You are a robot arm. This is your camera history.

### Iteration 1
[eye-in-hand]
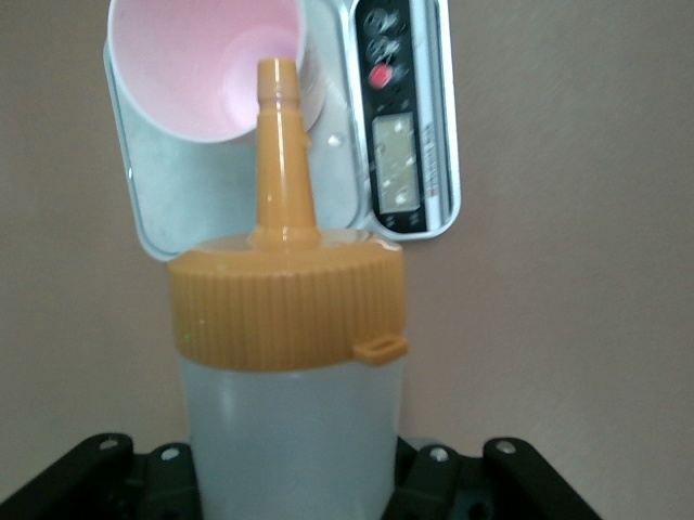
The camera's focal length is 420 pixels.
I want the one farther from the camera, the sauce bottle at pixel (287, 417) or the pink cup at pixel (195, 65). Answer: The pink cup.
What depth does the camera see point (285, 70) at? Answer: 116 mm.
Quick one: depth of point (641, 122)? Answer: 238 mm.

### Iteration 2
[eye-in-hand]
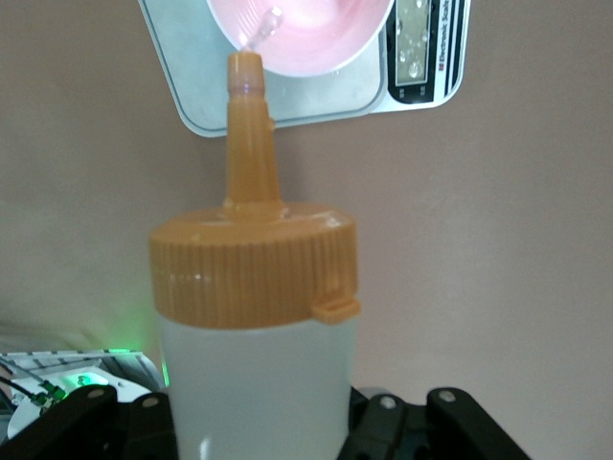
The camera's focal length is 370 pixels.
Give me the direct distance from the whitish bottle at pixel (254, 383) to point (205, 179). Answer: 256 mm.
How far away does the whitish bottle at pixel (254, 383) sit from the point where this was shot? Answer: 104 mm.

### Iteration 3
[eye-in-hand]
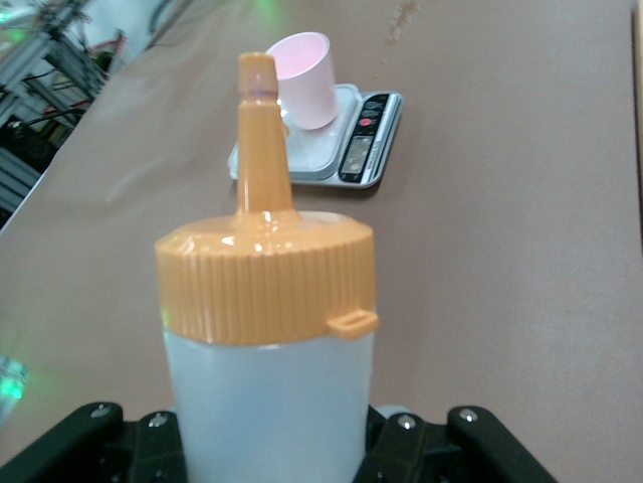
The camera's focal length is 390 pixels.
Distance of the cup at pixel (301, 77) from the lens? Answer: 392 mm.
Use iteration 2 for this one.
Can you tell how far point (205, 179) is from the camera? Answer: 332 mm.
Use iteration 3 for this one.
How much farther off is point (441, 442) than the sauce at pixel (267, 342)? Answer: 24 mm.

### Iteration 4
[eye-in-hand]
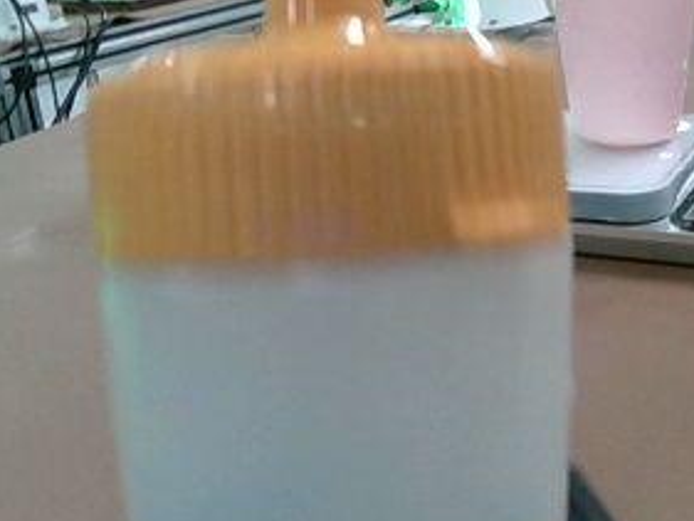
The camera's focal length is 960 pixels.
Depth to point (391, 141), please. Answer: 92 mm.
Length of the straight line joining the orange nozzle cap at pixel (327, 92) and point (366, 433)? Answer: 33 mm.

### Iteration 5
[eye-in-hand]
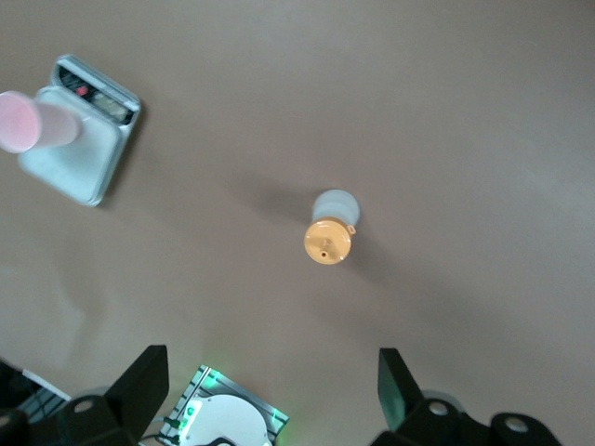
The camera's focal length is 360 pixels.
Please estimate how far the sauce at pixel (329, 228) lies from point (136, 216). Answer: 381 mm.
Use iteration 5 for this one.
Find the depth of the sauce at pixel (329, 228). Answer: 406 mm.
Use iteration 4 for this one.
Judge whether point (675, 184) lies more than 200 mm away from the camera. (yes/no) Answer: Yes.
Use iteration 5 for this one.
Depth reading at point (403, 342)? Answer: 597 mm.
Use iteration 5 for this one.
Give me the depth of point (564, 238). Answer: 514 mm.
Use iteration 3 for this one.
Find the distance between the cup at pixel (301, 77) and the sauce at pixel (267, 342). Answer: 365 mm.
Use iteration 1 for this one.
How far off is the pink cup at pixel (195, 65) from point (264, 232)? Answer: 132 mm.
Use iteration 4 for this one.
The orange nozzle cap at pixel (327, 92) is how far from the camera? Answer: 92 mm.
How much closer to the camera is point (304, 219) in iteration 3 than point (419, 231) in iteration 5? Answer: 454 mm.
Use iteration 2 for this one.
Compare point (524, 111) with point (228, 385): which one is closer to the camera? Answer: Point (228, 385).
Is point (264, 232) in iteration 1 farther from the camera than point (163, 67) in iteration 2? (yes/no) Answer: No.
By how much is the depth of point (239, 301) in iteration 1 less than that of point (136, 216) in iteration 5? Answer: 545 mm.
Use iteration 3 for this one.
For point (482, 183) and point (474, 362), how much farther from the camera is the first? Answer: 81 mm.
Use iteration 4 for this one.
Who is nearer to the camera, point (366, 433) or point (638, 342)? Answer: Point (366, 433).
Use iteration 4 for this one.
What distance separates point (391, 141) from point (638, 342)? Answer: 298 mm.
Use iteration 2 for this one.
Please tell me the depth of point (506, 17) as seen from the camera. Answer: 245 mm.
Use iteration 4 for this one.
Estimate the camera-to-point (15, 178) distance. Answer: 737 mm.
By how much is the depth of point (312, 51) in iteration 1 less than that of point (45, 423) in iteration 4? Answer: 162 mm.
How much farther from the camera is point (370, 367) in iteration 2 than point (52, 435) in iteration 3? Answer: 389 mm.
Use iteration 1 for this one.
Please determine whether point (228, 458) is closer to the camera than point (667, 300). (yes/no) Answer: Yes.
